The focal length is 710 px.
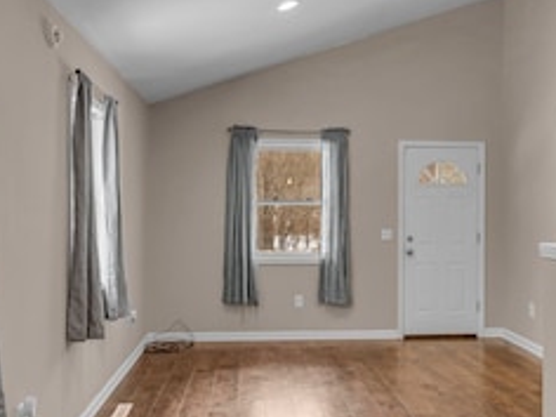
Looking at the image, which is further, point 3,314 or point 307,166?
point 307,166

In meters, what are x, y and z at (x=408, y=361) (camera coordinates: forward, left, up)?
(5.93, -1.12, -1.30)

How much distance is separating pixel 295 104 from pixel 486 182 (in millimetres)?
2048

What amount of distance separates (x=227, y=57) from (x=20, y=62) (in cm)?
282

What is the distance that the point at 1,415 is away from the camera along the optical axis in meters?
2.32

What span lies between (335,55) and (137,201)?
238 cm

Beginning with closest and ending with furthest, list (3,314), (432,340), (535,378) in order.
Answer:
(3,314)
(535,378)
(432,340)

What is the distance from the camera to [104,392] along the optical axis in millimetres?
4733

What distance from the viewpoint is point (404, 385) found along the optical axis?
5.14m

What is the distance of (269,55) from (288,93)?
2.32 ft

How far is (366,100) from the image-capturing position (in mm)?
6917

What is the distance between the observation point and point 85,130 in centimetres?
406

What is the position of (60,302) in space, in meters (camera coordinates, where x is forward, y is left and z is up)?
(3.69, 1.12, -0.49)

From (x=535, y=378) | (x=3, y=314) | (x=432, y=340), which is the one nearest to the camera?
(x=3, y=314)

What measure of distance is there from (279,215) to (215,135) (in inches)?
39.1

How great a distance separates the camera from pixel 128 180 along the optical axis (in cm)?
581

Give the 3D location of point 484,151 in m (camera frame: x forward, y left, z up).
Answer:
(6.98, -2.06, 0.56)

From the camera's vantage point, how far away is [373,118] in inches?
273

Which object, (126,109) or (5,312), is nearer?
(5,312)

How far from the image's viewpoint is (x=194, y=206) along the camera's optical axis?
688cm

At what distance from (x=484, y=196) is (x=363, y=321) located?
5.67 feet

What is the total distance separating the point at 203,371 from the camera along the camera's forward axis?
564 cm
